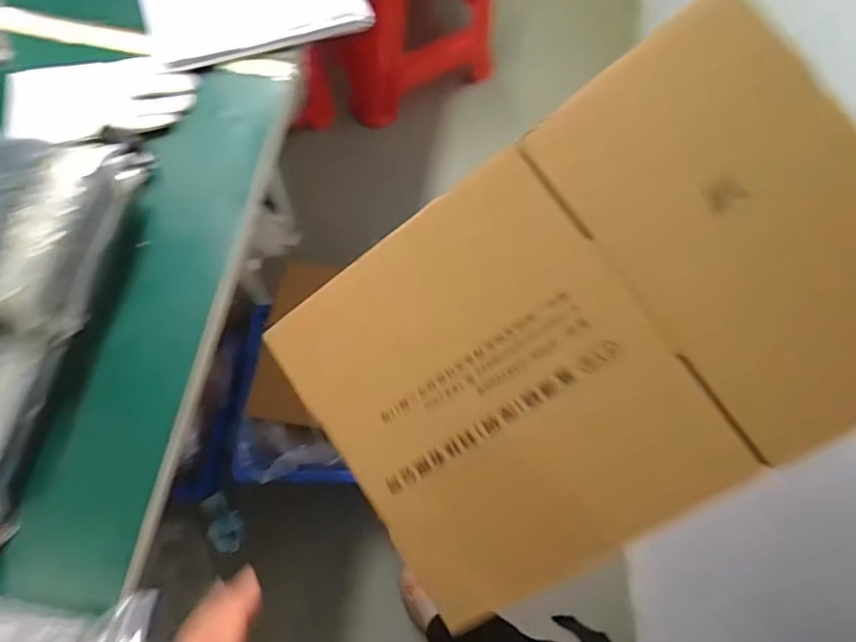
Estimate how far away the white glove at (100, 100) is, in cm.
55.3
